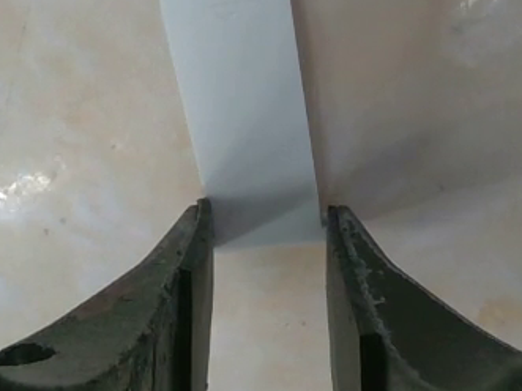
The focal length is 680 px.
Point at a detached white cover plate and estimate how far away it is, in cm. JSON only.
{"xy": [227, 18], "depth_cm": 13.0}
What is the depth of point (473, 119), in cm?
13.7
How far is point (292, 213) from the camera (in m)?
0.15
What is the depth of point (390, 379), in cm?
6.5
